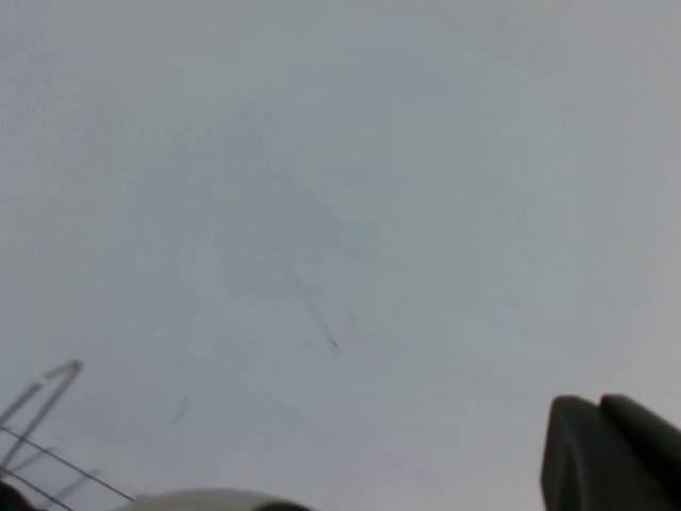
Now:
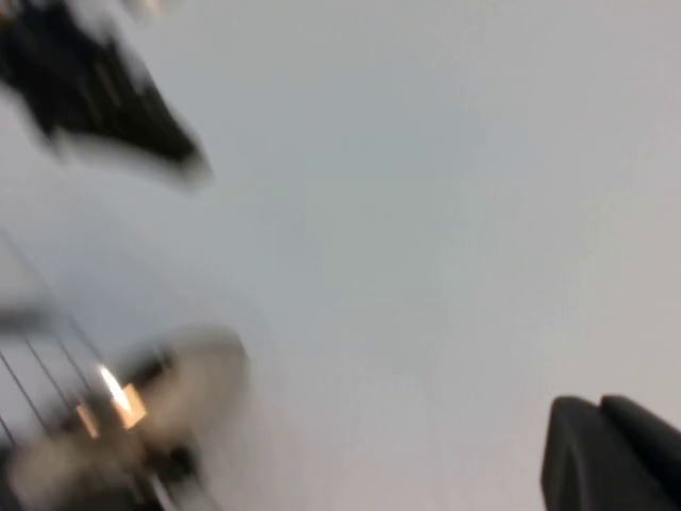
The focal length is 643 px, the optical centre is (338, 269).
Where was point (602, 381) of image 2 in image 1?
[409, 115]
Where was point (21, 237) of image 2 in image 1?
out of view
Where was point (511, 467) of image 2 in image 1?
[355, 265]
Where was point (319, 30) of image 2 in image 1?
out of view
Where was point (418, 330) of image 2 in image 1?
[201, 161]
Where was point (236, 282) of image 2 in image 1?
out of view
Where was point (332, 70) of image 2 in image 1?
out of view
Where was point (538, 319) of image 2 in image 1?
[319, 79]
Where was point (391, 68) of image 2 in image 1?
out of view
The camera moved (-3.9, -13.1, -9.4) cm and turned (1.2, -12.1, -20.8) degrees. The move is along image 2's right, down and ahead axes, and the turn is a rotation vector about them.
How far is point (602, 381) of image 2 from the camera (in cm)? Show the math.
Match in image 1: (409, 115)
Lens distortion: small
With the camera's turn undone = (409, 115) rotated by (-1.2, 12.1, 20.8) degrees = (600, 183)
Parallax in y = 183 - 381 = -198 px
Pixels from centre = 183 - 269 = -86 px
Depth = (focal length * move down - pixels from centre * move ahead) / parallax = (643 * (-13.1) - (-86) * (-9.4)) / (-198) = (-8423.3 - 808.4) / (-198) = -9231.7 / (-198) = 46.6 cm
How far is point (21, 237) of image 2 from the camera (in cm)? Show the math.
Match in image 1: out of view, so can't triangulate
Depth by eye ~ 82.5 cm
